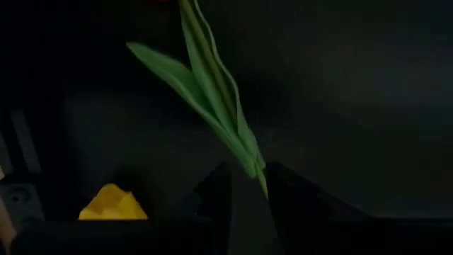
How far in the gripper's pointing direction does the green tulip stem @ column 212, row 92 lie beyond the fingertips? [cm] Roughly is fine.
3 cm
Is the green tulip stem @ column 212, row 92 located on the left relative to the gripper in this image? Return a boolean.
true
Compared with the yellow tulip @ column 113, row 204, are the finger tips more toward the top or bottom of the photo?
top
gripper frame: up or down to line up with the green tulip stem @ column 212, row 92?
up
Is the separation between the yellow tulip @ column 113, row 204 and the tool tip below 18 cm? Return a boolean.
true
